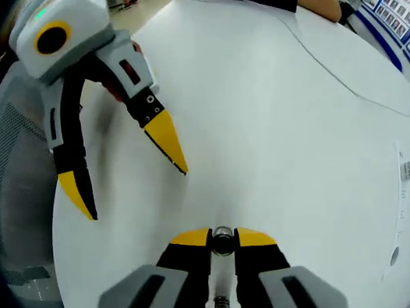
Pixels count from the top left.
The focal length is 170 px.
Q: distance between the spot at (x=261, y=116) and the spot at (x=137, y=89), in meters? Reply in plain English. That's roughly 0.135 m.
Guess how far the spot at (x=298, y=183) is from the lens. Measure in meters. Reply in plain English. Depth: 0.153 m.
Is the spot at (x=203, y=71) or is the spot at (x=238, y=194) the farther one from the camera? Reply in plain English. Probably the spot at (x=203, y=71).
